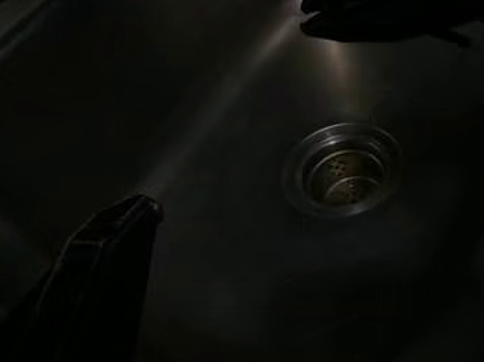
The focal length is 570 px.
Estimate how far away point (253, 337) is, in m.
0.43
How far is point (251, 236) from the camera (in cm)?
49.0
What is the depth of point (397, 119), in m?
0.54
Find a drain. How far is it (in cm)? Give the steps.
Position in the image: (340, 174)
Edges: (284, 170), (397, 170)
Apparent size = 397 - 284 = 113 px
Real size ≈ 10.3 cm
Depth = focal length * real size / apparent size = 570 * 10.3 / 113 = 52.0 cm
